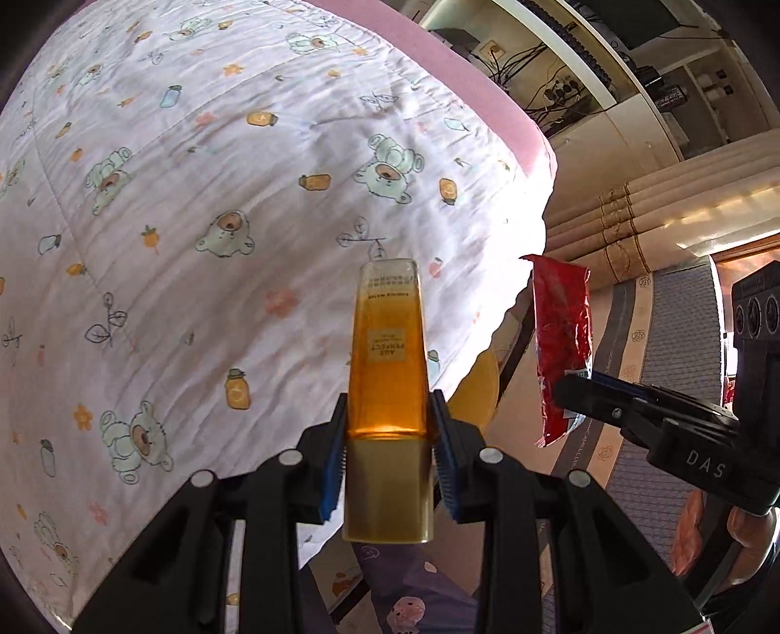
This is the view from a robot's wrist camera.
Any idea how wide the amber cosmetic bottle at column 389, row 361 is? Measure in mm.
30 mm.
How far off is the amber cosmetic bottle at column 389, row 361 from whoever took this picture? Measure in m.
0.11 m.
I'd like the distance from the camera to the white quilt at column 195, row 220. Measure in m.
0.15 m.
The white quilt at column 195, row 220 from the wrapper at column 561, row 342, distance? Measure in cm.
23 cm.
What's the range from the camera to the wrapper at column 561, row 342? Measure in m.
0.14 m.
